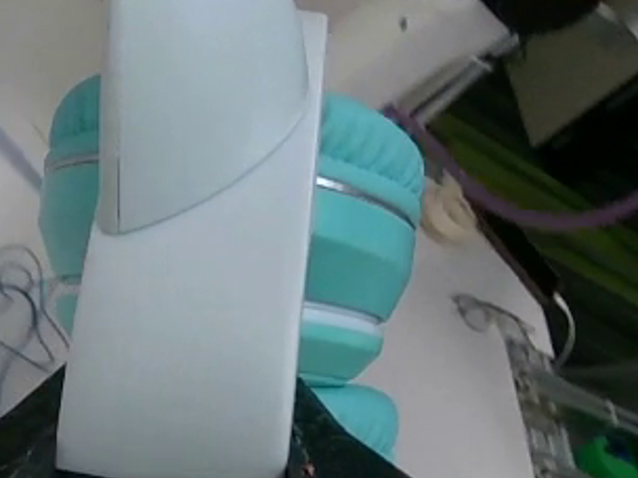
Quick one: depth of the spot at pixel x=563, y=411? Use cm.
Its depth is about 98.1 cm.
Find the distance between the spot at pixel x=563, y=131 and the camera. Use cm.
Approximately 354.4 cm.
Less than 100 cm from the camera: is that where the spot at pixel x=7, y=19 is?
yes
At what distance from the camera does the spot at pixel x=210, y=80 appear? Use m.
0.102 m, roughly.
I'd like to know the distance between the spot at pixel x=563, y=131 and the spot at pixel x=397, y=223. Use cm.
About 355.7 cm apart.
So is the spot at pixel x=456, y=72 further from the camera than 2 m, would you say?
no
